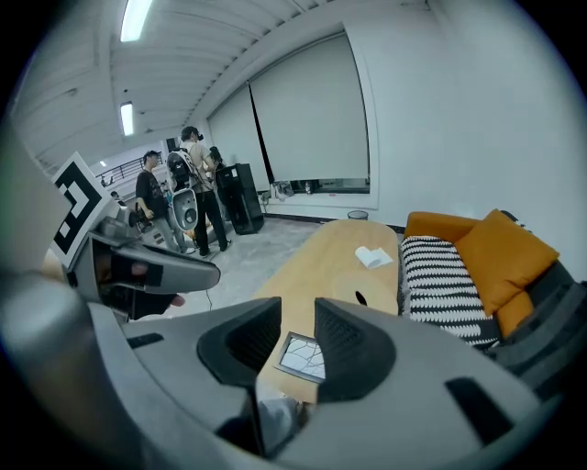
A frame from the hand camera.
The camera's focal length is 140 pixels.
**How far does the camera sit from point [292, 203]? (in meters)**
2.15 m

**More than 5 m between the camera and point [255, 232]?**
no

**Estimate the camera's range to point [224, 149]. (in meters)**
2.81 m

**Let me check the distance from point [175, 276] to point [342, 109]. (in meters)**
1.96 m

